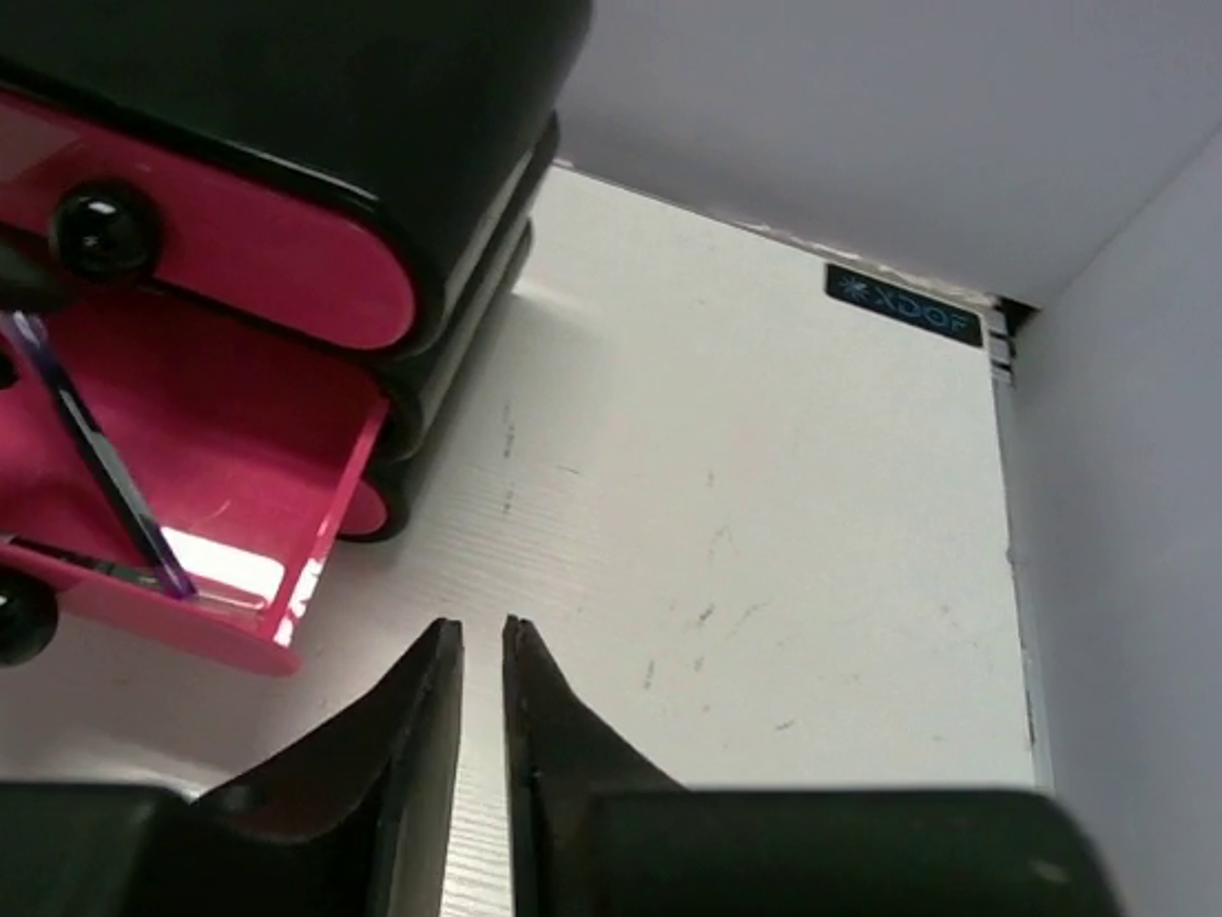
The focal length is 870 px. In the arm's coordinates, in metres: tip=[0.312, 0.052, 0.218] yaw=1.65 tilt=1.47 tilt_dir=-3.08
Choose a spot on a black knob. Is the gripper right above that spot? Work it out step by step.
Black knob: pixel (3, 614)
Where the gripper would land: (397, 889)
Offset right in the image ≈ -0.125 m
Offset up in the image ≈ 0.051 m
Image right, in the arm's axes = (cos(yaw), sin(yaw)) = (cos(1.65), sin(1.65)) = (-0.079, 0.997)
Image up, in the arm's axes = (-sin(yaw), cos(yaw)) = (-0.997, -0.079)
Move = offset right × image right + offset up × image up = -0.125 × (-0.079, 0.997) + 0.051 × (-0.997, -0.079) = (-0.041, -0.129) m
New position = tip + move = (0.312, 0.052) + (-0.041, -0.129) = (0.271, -0.077) m
Distance to move = √((-0.041)² + (-0.129)²) = 0.135 m
Lined up (within 0.02 m)? 0.135 ≥ 0.02, so no
